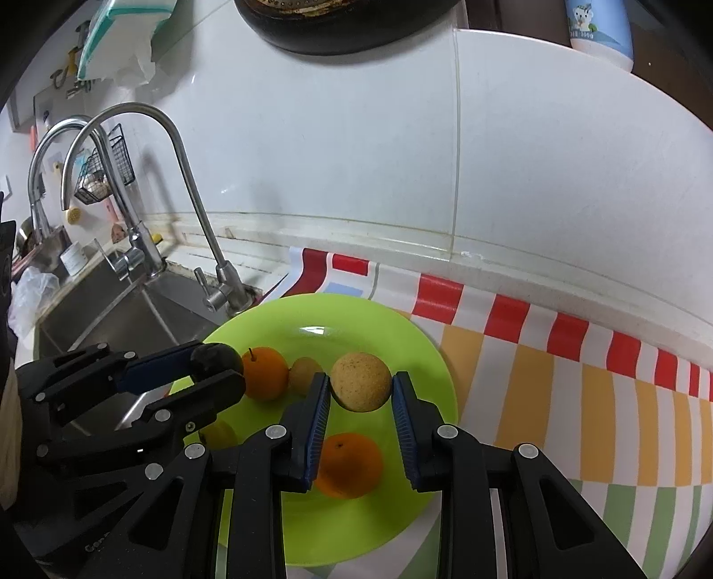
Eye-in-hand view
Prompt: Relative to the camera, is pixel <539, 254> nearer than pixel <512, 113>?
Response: No.

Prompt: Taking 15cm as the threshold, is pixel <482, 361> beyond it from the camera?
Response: Yes.

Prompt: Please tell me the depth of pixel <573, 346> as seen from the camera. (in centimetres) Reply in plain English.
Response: Estimated at 19.5cm.

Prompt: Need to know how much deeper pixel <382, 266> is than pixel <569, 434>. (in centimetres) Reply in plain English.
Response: Estimated 12.7cm.

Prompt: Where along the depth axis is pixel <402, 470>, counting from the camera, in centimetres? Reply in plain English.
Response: Depth: 13.9cm.

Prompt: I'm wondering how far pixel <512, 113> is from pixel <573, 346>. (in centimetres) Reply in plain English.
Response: ~20.5cm

